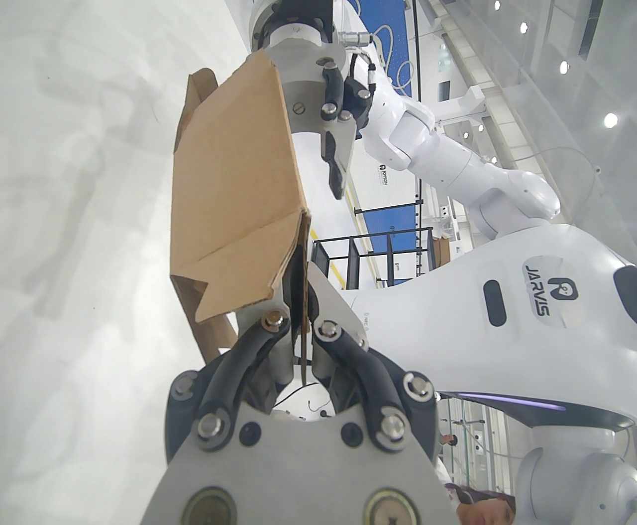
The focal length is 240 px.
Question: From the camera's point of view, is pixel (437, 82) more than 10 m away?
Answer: No

